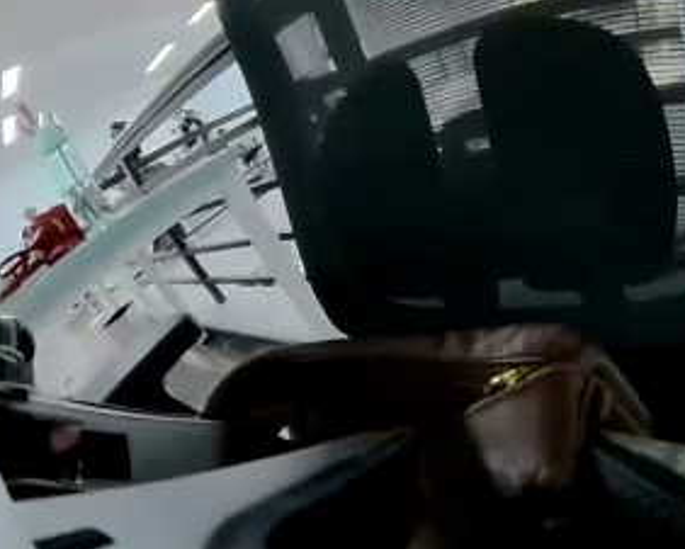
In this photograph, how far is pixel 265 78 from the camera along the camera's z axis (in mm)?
375

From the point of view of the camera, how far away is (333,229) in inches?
15.50

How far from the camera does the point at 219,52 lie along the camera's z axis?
0.87 meters

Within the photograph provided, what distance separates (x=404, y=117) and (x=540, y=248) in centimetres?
16.2

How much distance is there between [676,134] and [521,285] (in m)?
0.18

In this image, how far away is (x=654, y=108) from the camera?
0.543 ft

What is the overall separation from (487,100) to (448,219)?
0.356ft

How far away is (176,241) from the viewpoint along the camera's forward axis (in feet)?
6.86

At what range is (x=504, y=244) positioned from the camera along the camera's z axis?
11.38 inches

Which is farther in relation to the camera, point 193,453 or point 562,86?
point 562,86

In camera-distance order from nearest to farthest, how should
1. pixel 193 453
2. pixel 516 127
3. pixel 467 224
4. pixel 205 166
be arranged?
pixel 193 453
pixel 516 127
pixel 467 224
pixel 205 166

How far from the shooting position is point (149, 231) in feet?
2.50

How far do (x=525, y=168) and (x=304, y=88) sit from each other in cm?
23.0

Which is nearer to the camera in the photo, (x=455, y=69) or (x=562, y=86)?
(x=562, y=86)

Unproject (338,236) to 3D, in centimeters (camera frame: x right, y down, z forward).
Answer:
(-0.5, -3.9, 39.4)

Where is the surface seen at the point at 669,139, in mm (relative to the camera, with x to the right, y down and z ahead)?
(209, -93, 166)

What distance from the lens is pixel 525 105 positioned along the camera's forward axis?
0.23m

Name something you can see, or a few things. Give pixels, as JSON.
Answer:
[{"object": "bag", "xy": [494, 375]}]
